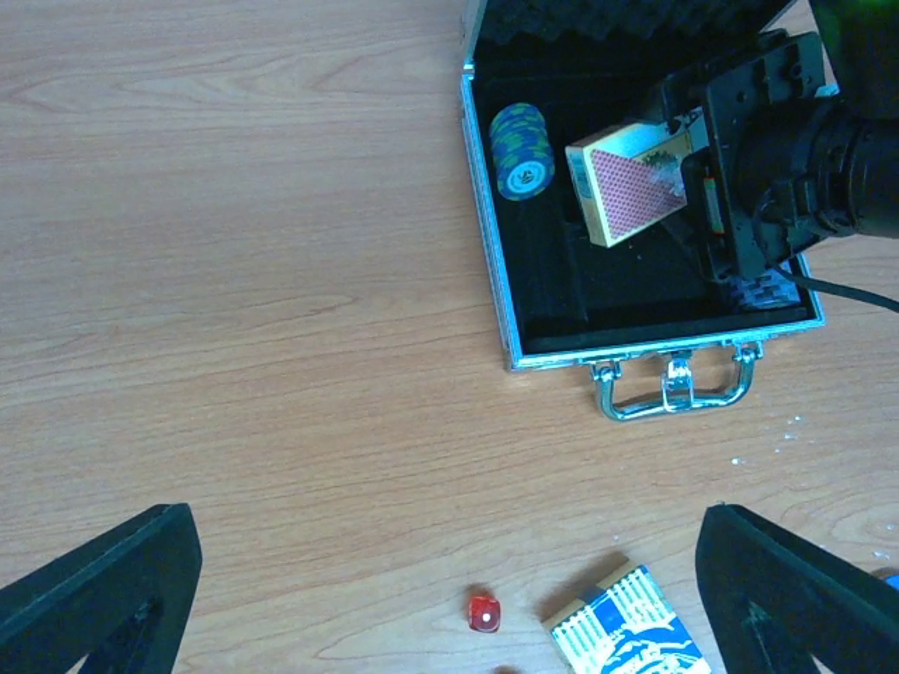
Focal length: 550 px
- fingertip approach distance the case handle at (679, 399): 23 centimetres
- the case handle at (679, 399) left-right relation to gripper: right
